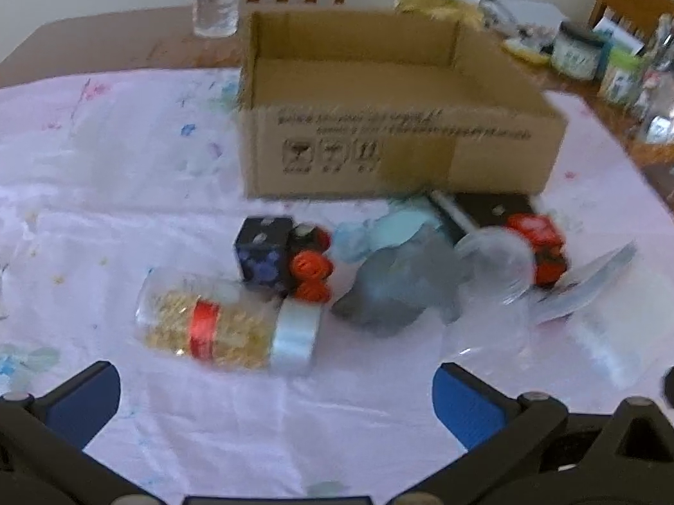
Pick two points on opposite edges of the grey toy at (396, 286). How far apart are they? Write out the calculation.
True size ≈ 4.4 cm
Opposite edges: (378, 250), (414, 320)
Size in pixels = √((414 - 378)² + (320 - 250)²) = 79 px
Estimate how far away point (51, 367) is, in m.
0.249
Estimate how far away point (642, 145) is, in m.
0.404
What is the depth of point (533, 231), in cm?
29.5
